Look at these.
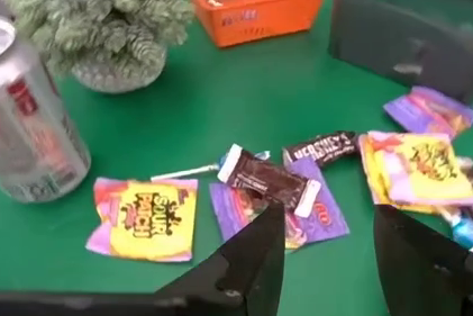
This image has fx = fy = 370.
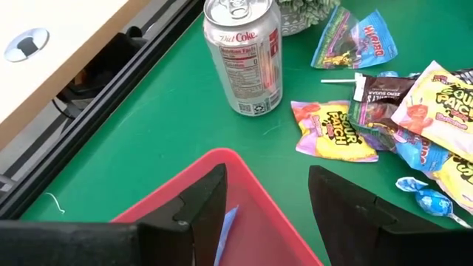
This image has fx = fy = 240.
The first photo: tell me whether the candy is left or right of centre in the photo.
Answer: Left.
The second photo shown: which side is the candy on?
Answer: Right.
